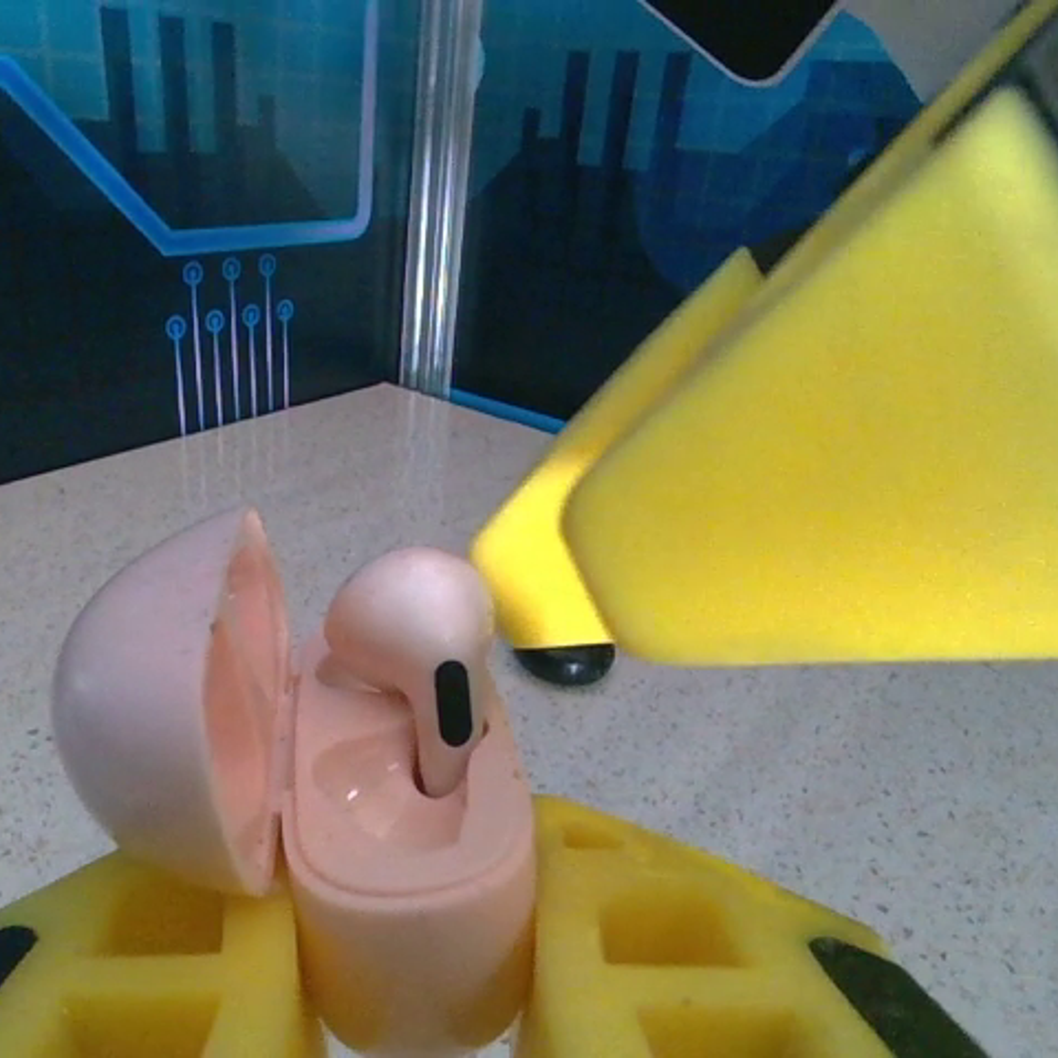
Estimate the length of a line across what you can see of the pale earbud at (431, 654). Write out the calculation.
Physical size ≈ 1.8 cm
Endpoints: (370, 564), (483, 730)
Size in the image = sqrt((483 - 370)^2 + (730 - 564)^2) = 201 px
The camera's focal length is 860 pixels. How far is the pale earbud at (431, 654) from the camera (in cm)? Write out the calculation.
Depth = focal length * physical size / size in the image = 860 * 1.8 / 201 = 7.7 cm
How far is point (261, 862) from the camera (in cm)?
6.5
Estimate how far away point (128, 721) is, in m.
0.06
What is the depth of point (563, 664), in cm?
40.4
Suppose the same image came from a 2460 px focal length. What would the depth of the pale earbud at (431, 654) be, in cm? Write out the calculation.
Depth = focal length * physical size / size in the image = 2460 * 1.8 / 201 = 22.0 cm
